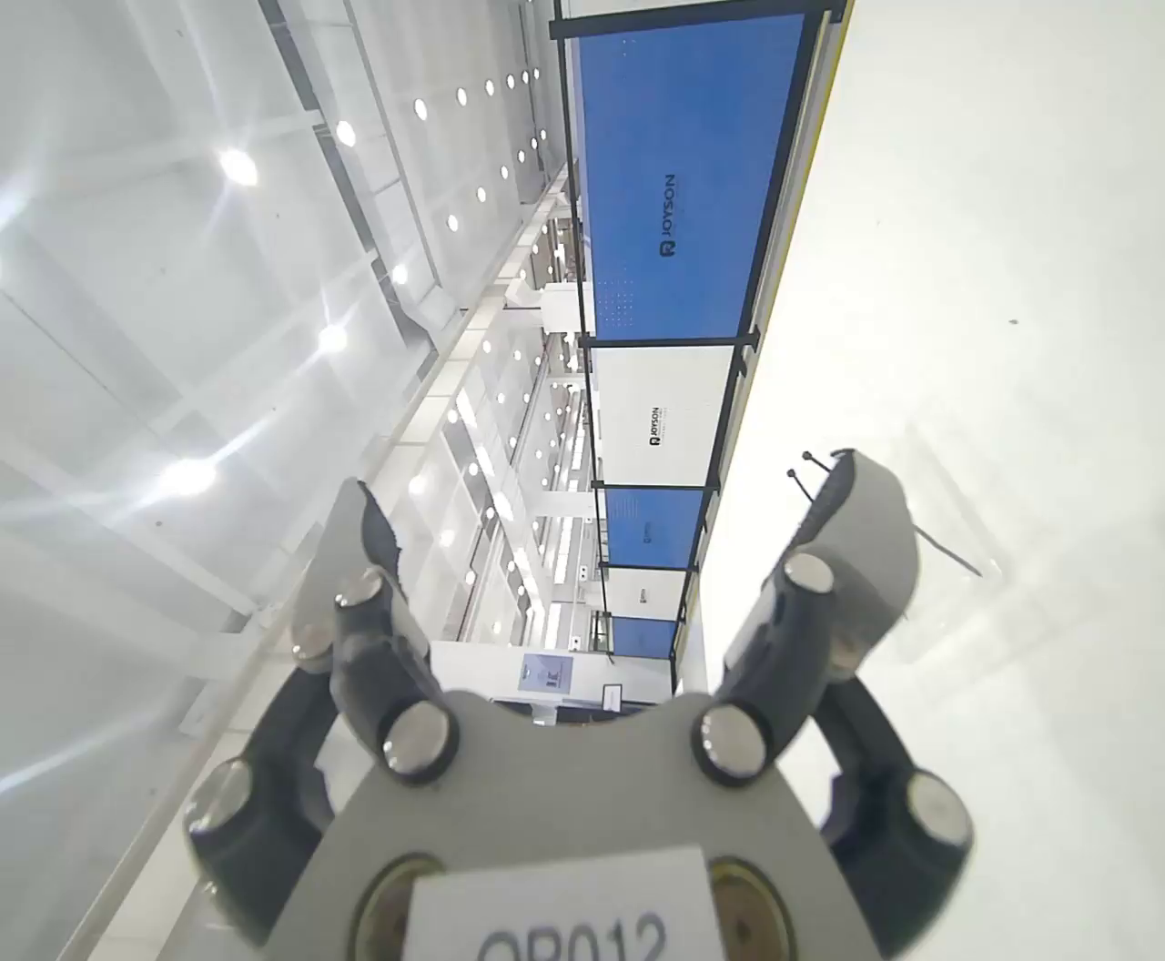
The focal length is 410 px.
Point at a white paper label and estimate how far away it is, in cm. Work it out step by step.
Position in the image: (644, 905)
Endpoints: (411, 903), (712, 903)
Apparent span = 712 − 411 = 301 px
True span ≈ 3.4 cm
Distance from the camera = focal length × true span / apparent span = 410 × 3.4 / 301 = 4.6 cm
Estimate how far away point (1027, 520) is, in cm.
15.7
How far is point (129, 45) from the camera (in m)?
2.277
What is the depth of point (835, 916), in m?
0.046
